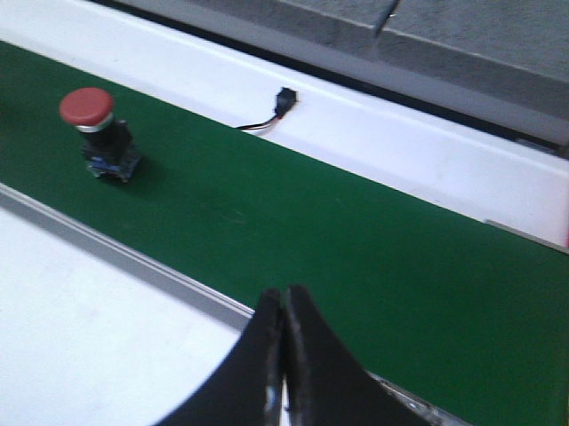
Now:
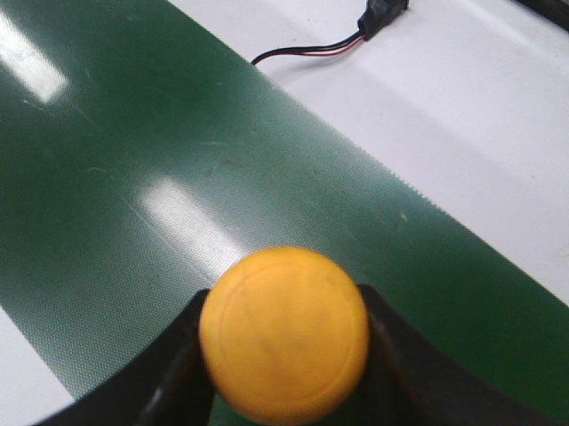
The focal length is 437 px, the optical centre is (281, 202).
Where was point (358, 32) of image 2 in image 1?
[275, 115]
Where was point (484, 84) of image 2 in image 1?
[347, 128]
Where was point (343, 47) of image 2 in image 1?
[269, 123]
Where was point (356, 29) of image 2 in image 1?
[274, 114]
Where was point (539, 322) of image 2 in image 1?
[387, 197]
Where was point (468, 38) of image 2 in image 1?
[333, 109]
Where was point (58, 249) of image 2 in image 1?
[159, 221]
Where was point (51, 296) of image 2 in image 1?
[162, 240]
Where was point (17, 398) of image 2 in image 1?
[125, 342]
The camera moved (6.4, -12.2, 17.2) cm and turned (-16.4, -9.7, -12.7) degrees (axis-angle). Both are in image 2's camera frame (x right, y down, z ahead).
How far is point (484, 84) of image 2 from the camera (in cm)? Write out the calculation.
In image 1: (347, 128)
Lens distortion: small
With the camera's turn undone = (347, 128) rotated by (16.4, 9.7, 12.7) degrees = (468, 11)
Shift in y = 11 - 84 = -73 px
Pixels from centre = 11 - 202 = -191 px
Depth = (focal length × move down - pixels from centre × move ahead) / shift = (437 × (-12.2) - (-191) × 17.2) / (-73) = (-5331.4 - (-3285.2)) / (-73) = -2046.2 / (-73) = 28.0 cm
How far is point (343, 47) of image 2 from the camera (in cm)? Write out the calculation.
In image 1: (269, 123)
Lens distortion: small
With the camera's turn undone = (269, 123) rotated by (16.4, 9.7, 12.7) degrees = (381, -11)
Shift in y = -11 - 47 = -58 px
Pixels from centre = -11 - 202 = -213 px
Depth = (focal length × move down - pixels from centre × move ahead) / shift = (437 × (-12.2) - (-213) × 17.2) / (-58) = (-5331.4 - (-3663.6)) / (-58) = -1667.8 / (-58) = 28.8 cm
